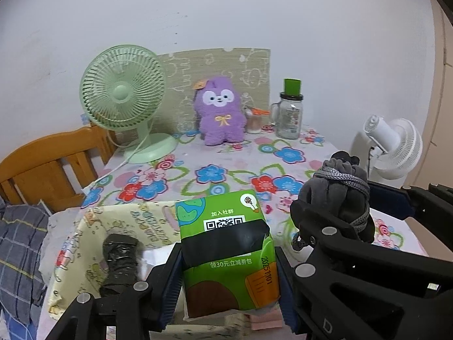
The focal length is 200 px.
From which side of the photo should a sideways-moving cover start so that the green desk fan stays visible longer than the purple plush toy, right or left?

Right

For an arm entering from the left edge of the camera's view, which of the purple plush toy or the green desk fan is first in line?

The green desk fan

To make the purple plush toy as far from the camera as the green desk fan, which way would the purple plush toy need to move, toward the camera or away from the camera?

Toward the camera

